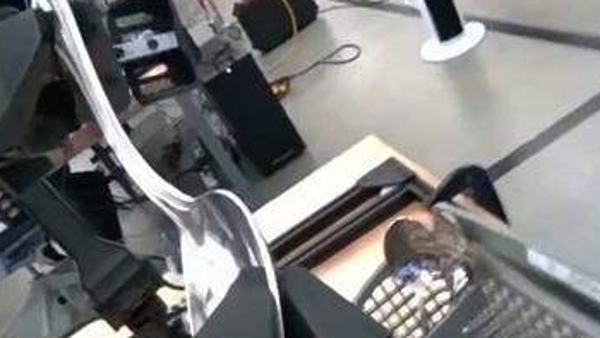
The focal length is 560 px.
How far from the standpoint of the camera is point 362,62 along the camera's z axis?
3.179m

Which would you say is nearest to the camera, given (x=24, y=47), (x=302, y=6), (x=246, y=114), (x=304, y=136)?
(x=24, y=47)

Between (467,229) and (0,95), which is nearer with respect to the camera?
(0,95)

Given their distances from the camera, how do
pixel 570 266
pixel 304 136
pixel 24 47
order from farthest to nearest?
1. pixel 304 136
2. pixel 570 266
3. pixel 24 47

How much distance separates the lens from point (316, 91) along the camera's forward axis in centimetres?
317.5

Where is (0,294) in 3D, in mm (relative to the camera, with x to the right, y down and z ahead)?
(-1698, 708, 2929)

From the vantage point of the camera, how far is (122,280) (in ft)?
2.028

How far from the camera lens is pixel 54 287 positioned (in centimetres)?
223.2

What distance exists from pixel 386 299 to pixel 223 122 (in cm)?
218.9

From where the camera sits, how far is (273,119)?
8.518 feet

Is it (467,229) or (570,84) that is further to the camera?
(570,84)

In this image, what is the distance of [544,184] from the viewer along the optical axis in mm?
1825

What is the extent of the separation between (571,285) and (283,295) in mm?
255

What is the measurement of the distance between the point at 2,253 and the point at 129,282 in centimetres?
167.2

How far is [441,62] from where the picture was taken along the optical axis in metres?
2.748

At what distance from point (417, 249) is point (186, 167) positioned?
8.547ft

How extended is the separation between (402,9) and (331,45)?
459 millimetres

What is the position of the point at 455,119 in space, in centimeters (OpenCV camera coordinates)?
(60.6, -19.4, 233.4)

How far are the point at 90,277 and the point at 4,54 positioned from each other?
0.453 meters

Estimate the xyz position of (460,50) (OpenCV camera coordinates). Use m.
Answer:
(0.732, -0.547, 2.753)

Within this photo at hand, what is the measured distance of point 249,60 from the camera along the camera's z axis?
2.482 meters

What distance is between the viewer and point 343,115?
2809 millimetres

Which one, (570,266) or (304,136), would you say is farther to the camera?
(304,136)
